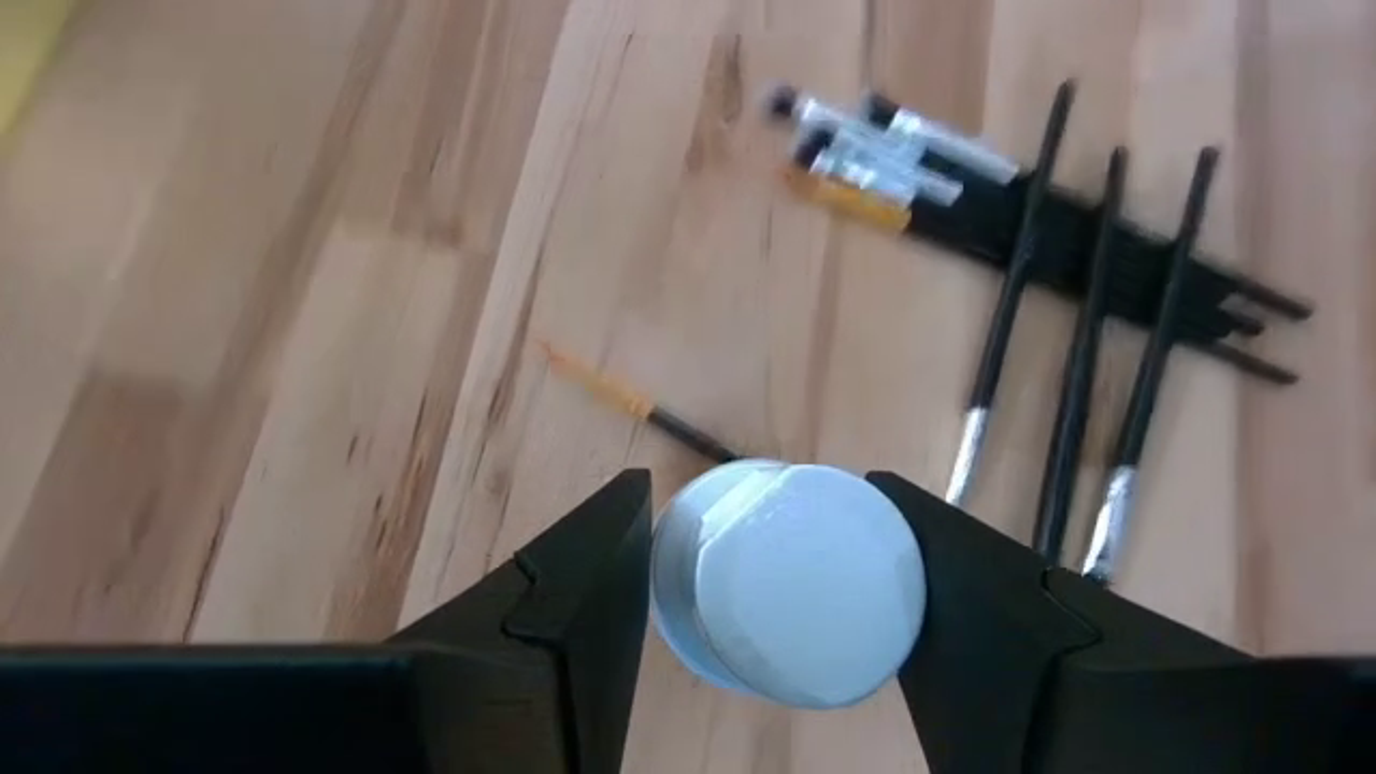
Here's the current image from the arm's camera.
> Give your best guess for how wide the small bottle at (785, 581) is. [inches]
1.4in
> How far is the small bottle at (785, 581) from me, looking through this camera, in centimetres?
7.8cm
